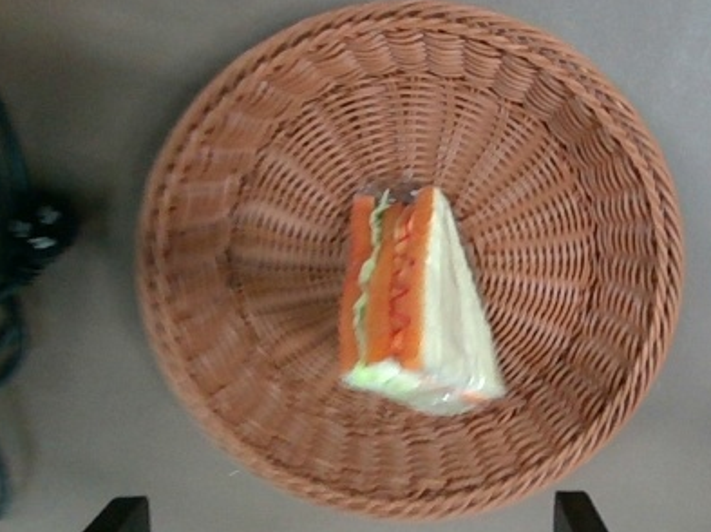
the basket at 592,237_width (inches): 11.3
farther item, the sandwich at 411,304 vs the basket at 592,237: basket
dist the sandwich at 411,304 to the basket at 592,237 (inches): 5.7
